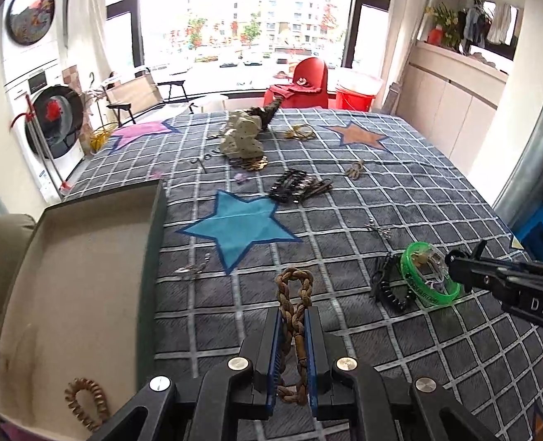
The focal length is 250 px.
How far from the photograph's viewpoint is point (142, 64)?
1.64 m

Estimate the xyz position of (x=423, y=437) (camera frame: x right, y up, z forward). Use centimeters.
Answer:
(3.9, -5.6, 3.9)

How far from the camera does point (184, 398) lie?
0.06 meters

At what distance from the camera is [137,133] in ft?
1.69

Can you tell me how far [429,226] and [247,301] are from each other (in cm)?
25.4

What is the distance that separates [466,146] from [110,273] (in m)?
1.84

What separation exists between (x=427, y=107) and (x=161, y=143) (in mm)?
1923

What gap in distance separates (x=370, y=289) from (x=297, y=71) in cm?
192.7

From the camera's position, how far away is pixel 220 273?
0.24 meters

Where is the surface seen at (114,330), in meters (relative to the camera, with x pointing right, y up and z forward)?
(-0.149, -0.096, 0.188)

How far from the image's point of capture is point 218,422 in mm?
50

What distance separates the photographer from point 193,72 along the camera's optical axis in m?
1.84

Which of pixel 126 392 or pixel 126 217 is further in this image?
pixel 126 217

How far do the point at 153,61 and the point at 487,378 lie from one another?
248.0 cm

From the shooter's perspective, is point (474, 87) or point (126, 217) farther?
point (474, 87)

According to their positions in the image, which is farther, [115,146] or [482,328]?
[115,146]

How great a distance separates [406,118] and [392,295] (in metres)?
2.17

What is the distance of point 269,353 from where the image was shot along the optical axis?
82mm

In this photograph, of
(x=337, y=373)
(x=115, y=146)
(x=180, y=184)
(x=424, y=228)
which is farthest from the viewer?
(x=115, y=146)

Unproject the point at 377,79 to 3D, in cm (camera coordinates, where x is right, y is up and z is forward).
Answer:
(82.0, 117.1, 172.2)

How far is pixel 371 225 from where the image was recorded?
28.6cm

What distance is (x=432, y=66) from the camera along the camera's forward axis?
138.2 cm

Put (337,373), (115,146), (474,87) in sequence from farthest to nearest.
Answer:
(474,87)
(115,146)
(337,373)
